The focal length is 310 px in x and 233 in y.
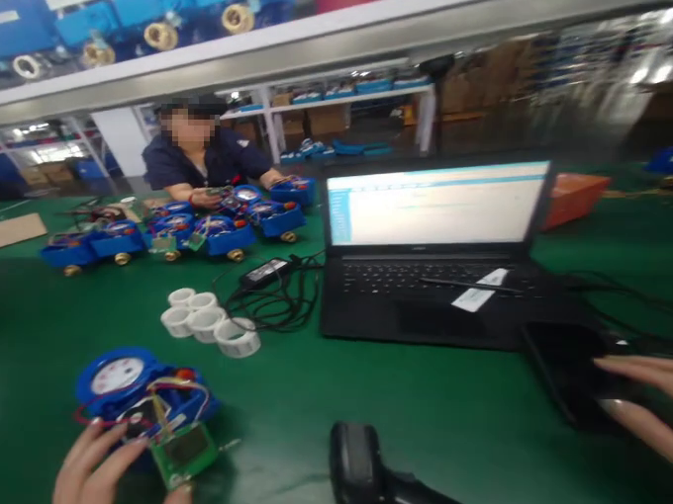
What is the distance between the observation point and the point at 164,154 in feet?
3.069

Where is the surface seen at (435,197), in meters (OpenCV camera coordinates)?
(0.155, -0.121, 0.573)

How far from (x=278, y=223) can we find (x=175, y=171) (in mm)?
567

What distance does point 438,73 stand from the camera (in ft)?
1.400

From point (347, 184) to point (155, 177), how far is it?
0.772m

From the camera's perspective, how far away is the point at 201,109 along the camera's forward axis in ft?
2.771

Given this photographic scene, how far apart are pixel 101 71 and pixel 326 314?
0.538m

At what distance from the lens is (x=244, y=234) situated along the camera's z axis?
2.114ft

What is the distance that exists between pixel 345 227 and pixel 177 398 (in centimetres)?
44.1

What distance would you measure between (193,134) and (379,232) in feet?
2.567

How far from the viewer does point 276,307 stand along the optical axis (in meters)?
0.521

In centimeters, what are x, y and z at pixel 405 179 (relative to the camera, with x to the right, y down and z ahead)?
(10.6, -15.9, 55.4)

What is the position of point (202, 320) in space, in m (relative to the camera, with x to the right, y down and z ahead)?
(-0.201, 0.140, 0.435)

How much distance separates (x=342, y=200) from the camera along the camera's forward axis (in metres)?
0.573

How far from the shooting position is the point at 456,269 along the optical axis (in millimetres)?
612

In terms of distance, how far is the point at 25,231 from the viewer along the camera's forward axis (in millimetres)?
902

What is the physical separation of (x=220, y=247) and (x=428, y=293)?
0.394m

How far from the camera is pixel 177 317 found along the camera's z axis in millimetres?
437
